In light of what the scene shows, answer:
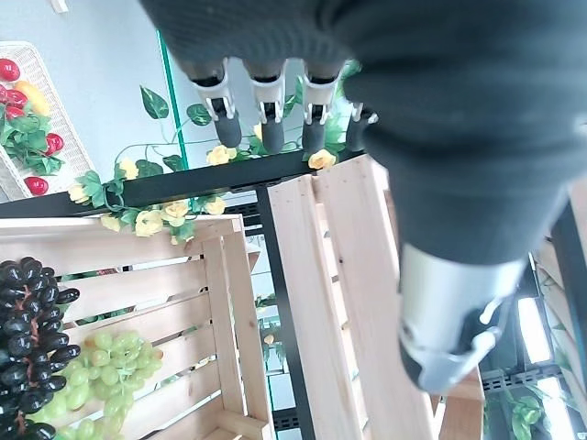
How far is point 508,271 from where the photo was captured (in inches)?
2.66

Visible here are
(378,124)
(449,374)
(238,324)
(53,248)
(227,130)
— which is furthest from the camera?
(238,324)

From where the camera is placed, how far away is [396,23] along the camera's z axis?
48 millimetres

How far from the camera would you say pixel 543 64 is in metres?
0.042

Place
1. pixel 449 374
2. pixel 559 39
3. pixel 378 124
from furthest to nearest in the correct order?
pixel 449 374 > pixel 378 124 > pixel 559 39

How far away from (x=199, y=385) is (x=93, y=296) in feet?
0.819

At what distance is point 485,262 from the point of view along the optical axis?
66 millimetres

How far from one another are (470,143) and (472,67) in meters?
0.012

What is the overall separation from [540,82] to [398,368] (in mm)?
235

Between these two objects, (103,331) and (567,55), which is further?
(103,331)

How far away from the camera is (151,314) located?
1.580 ft

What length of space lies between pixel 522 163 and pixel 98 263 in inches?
20.08

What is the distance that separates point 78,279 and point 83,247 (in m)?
0.046

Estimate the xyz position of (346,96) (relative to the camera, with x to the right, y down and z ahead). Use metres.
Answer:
(0.011, -0.034, 0.069)

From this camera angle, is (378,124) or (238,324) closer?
(378,124)

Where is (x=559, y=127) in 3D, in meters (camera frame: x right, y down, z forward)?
(0.043, -0.018, 0.048)

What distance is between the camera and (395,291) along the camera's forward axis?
0.230 meters

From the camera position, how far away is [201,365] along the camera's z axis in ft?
1.782

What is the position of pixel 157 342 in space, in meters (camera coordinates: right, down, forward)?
(-0.237, 0.176, 0.479)

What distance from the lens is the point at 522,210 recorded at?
5.8cm

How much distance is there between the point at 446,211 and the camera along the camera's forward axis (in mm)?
63

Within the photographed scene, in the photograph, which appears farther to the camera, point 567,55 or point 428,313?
point 428,313

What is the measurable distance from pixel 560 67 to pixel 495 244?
0.034 m
